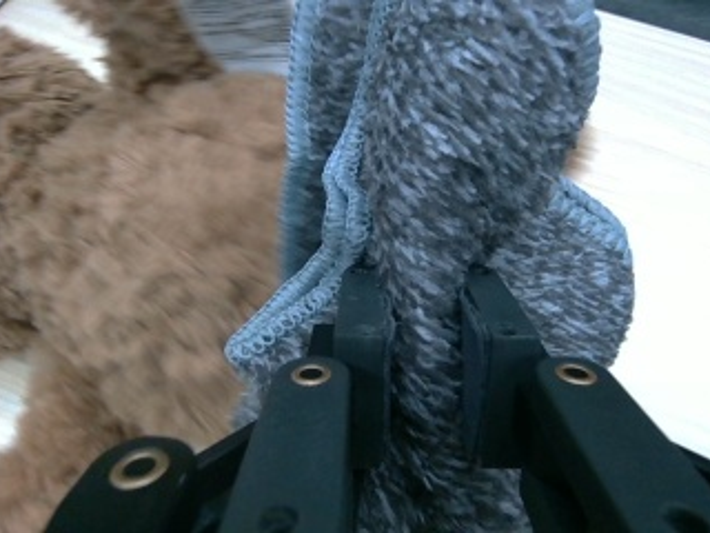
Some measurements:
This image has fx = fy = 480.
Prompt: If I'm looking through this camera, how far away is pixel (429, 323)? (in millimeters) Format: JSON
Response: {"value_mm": 87}

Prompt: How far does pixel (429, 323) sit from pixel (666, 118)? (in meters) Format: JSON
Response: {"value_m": 0.304}

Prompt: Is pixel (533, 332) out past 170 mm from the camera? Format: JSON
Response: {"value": false}

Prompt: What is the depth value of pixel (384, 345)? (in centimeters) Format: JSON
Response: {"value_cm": 7.5}

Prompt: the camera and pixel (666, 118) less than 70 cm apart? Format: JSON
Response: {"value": true}

